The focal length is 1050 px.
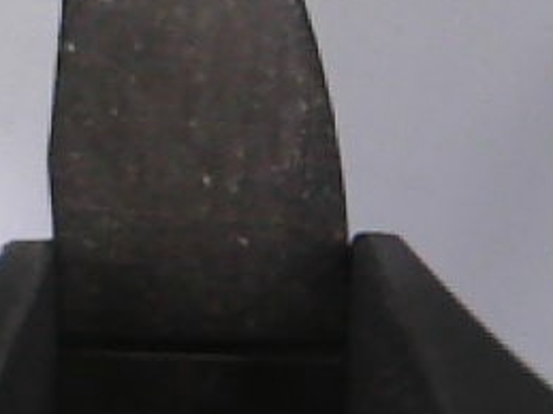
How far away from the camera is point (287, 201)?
0.417 feet

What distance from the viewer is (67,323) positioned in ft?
0.32

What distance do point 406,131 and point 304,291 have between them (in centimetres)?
114.7

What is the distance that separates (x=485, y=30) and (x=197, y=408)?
1234 mm

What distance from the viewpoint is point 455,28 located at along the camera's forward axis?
1.31 metres

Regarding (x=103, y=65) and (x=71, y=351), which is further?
(x=103, y=65)

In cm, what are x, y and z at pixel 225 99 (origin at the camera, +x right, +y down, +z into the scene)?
(-0.6, -1.3, 12.6)

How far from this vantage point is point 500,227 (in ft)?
3.90

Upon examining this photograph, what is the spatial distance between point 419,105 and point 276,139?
1147 millimetres

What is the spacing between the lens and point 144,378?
0.410 feet

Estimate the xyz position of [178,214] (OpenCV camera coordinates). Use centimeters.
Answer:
(-1.2, 0.1, 12.5)

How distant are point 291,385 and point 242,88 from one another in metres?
0.04

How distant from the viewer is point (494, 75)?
1278 mm

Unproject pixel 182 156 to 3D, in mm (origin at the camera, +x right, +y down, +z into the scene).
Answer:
(-11, -6, 126)

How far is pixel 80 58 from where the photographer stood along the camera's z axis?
12.6 centimetres

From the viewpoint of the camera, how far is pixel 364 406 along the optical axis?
0.286 ft

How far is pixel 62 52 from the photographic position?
0.418 feet

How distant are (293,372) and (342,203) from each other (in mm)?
20

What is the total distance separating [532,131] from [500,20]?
0.16 m
